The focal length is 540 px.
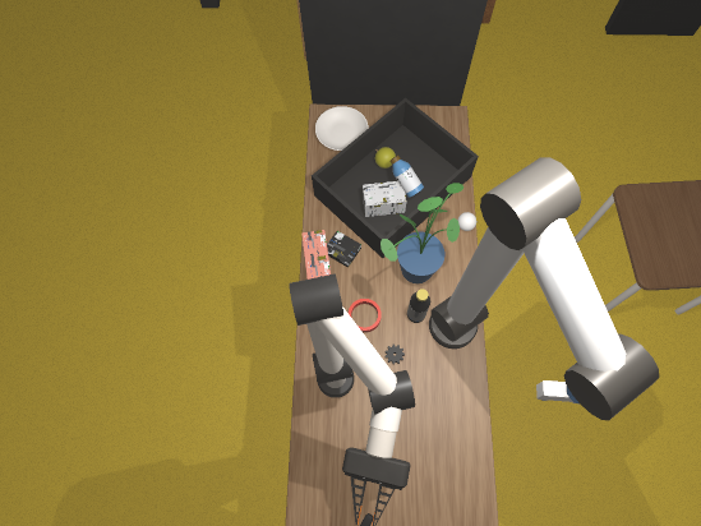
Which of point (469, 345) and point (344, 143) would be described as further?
point (344, 143)

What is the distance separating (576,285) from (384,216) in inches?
34.57

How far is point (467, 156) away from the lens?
161.8 cm

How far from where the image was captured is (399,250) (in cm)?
148.5

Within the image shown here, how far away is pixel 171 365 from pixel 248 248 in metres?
0.619

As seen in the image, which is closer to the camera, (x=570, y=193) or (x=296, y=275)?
(x=570, y=193)

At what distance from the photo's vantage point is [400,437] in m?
1.412

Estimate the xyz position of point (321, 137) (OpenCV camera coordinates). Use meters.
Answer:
(-0.094, -0.407, 1.751)

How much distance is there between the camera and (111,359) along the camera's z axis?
2344mm

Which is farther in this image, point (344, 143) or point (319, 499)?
point (344, 143)

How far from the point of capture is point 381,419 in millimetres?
1051

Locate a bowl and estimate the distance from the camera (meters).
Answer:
[340, 127], 1.782 meters

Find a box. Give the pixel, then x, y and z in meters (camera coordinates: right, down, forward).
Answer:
(342, 248), at (-0.022, -0.043, 1.590)

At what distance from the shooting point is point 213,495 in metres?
2.128

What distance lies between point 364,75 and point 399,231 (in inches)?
26.30

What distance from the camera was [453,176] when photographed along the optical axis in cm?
156.9

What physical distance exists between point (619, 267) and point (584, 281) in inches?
72.54

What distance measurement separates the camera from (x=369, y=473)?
1045mm

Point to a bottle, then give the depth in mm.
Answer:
(406,176), 1564 mm

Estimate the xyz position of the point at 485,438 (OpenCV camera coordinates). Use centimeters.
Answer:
(35.7, 46.2, 140.6)
